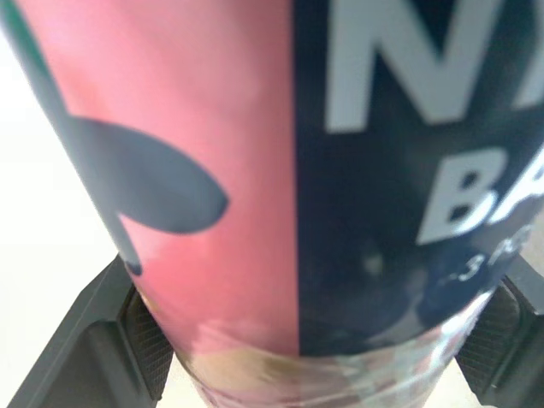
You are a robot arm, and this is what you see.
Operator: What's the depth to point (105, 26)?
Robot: Its depth is about 3.3 cm.
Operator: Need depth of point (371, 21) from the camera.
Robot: Its depth is about 3.2 cm.
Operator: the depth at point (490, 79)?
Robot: Roughly 3.6 cm.
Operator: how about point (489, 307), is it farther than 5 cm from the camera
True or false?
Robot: True
